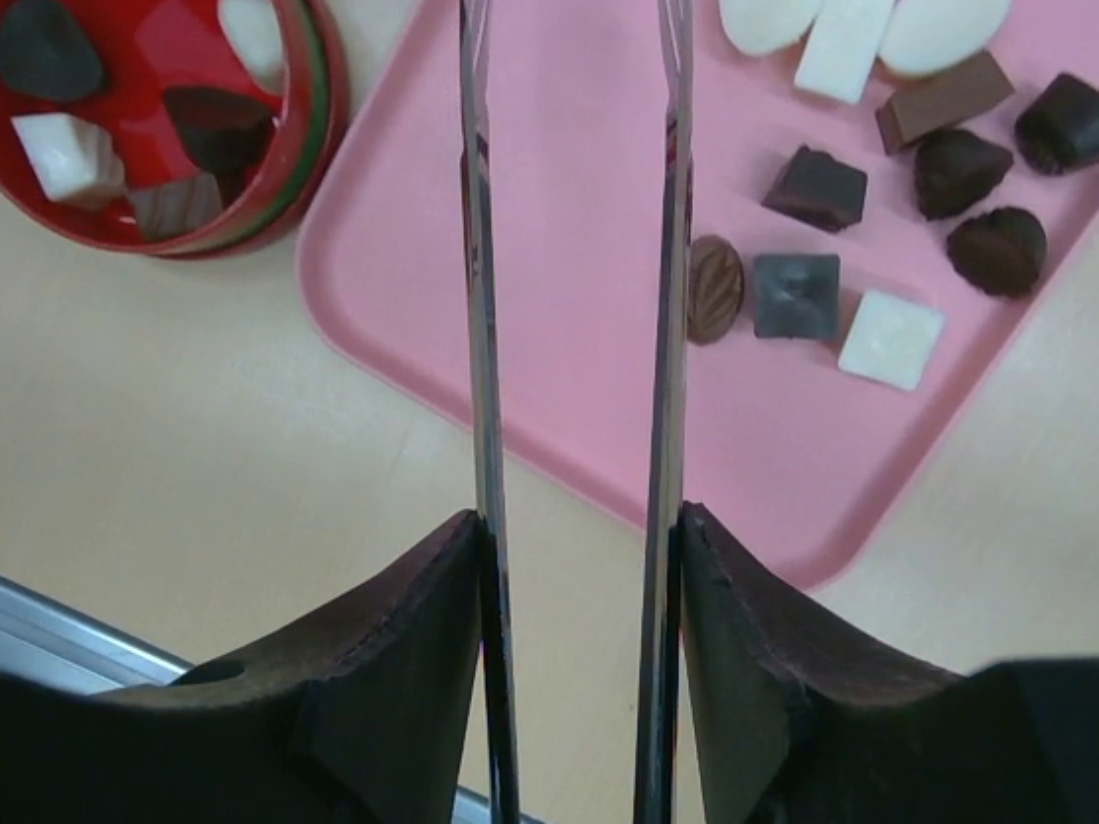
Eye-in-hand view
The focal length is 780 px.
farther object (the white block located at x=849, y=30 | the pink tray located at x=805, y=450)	the pink tray
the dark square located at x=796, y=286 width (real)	2.6 centimetres
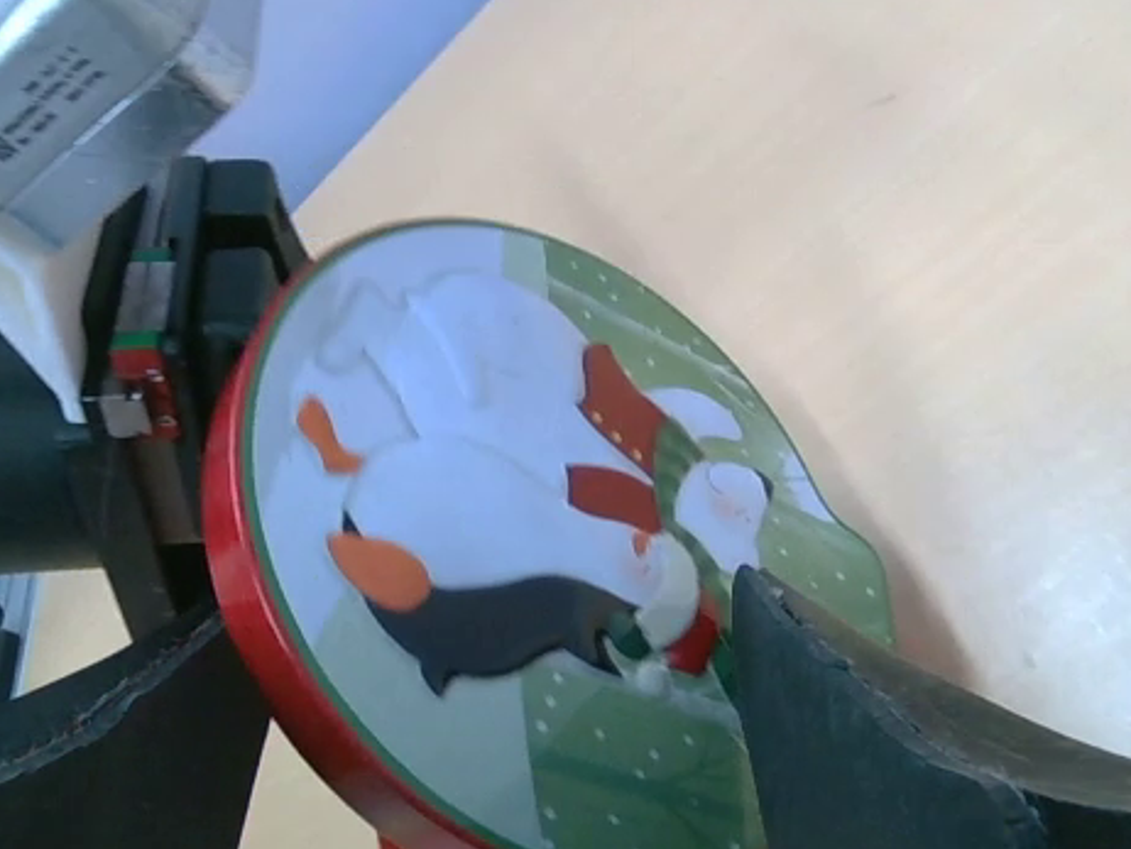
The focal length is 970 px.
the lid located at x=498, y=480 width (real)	8.5 centimetres
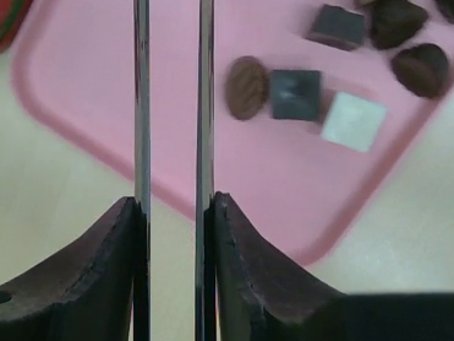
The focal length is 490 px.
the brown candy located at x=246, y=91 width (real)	2.3 centimetres
